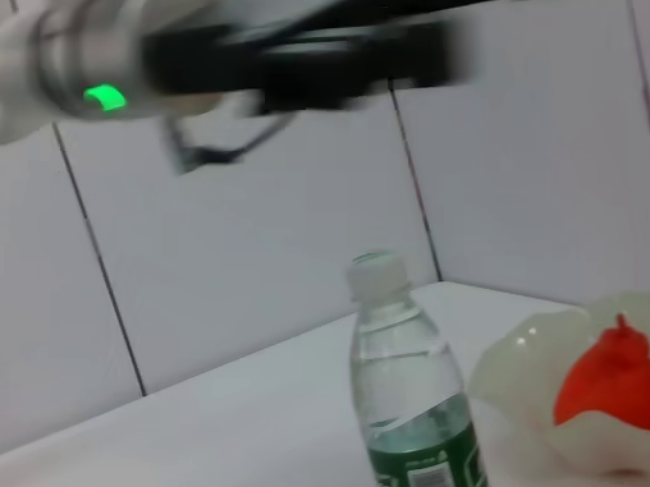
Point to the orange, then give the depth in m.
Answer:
[618,376], 0.479 m

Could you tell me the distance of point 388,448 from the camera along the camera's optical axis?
1.325ft

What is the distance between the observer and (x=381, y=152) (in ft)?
3.236

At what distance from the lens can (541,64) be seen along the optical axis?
72.1 cm

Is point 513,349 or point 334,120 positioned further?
point 334,120

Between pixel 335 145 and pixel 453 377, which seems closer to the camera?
pixel 453 377

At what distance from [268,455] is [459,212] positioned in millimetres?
418

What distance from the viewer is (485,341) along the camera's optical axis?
762 mm

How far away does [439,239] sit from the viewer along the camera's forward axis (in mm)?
1003

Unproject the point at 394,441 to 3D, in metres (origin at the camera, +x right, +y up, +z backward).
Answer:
(0.036, -0.102, -0.401)

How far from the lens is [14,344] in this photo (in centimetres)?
84.1

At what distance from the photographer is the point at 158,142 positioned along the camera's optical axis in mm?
882

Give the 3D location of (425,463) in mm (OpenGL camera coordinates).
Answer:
(51, -112, -398)

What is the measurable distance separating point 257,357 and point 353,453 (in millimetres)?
326

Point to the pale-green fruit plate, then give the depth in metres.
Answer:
(529, 361), 0.577 metres

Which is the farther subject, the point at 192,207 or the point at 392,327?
the point at 192,207

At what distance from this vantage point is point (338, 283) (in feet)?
3.211

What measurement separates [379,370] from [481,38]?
0.491m

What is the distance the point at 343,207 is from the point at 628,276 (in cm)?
37.2
